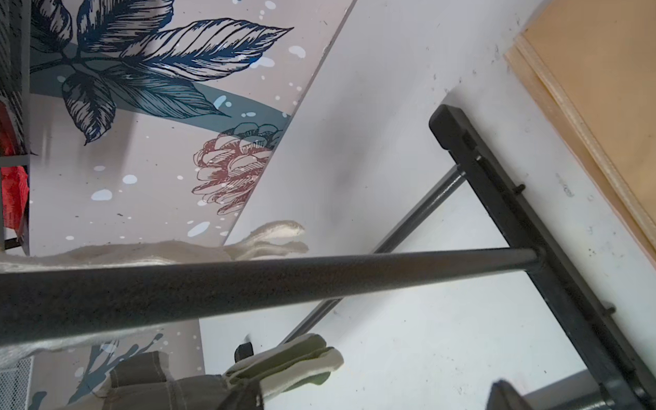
If you stretched a string from the spot at (x=45, y=275) straight to the spot at (x=180, y=268), how long would it be?
That's roughly 3.1 cm.
Find the distance between the spot at (x=180, y=268) and the camera.
Depth: 11.7 cm.
Find the distance between the spot at (x=39, y=27) and the camera.
It's roughly 48.1 cm from the lens.
